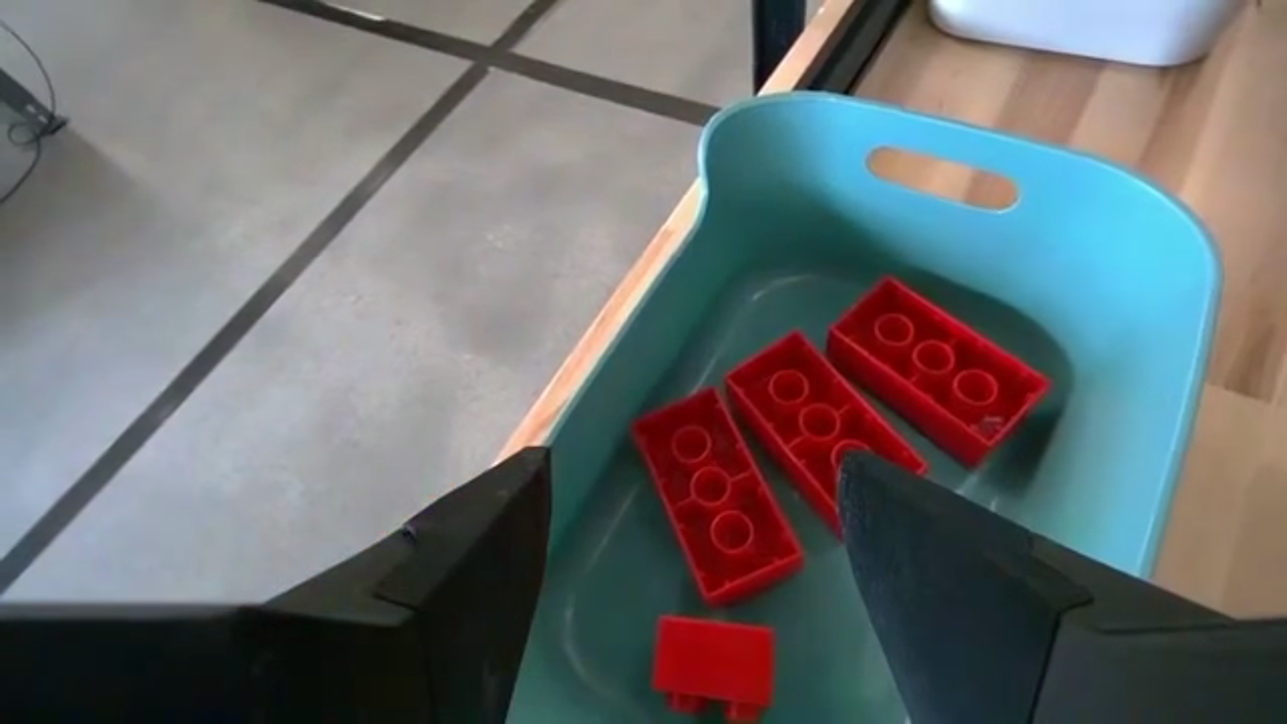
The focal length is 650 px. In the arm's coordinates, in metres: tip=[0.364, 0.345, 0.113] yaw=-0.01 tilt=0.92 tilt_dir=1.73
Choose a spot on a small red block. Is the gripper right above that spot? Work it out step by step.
Small red block: pixel (811, 419)
Spot straight below the gripper: (758, 615)
Offset right in the picture ≈ 0.023 m
Offset up in the picture ≈ 0.057 m
Picture right, in the arm's axes = (cos(yaw), sin(yaw)) = (cos(-0.01), sin(-0.01)) = (1.000, -0.010)
Picture up, in the arm's axes = (-sin(yaw), cos(yaw)) = (0.010, 1.000)
Move = offset right × picture right + offset up × picture up = 0.023 × (1.000, -0.010) + 0.057 × (0.010, 1.000) = (0.024, 0.057) m
Target = tip + move = (0.364, 0.345) + (0.024, 0.057) = (0.388, 0.402) m
Length of the move = √(0.024² + 0.057²) = 0.062 m
Lined up (within 0.02 m)? 0.062 ≥ 0.02, so no
